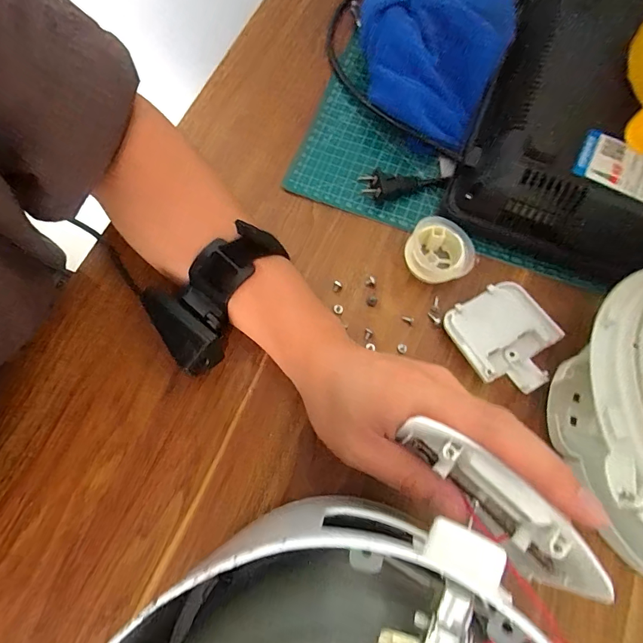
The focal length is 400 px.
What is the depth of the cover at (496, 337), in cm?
30.7
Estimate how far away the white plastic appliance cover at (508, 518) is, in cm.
18.5
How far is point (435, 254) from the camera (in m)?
0.311
